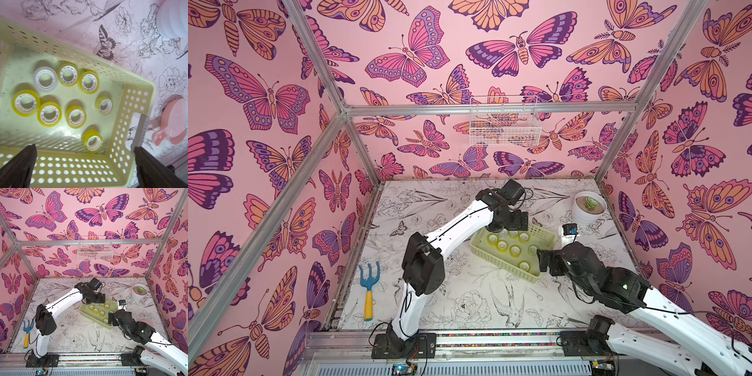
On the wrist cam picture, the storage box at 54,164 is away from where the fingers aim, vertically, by 137 mm down.
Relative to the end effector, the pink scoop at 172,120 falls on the right.
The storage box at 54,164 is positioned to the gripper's left.
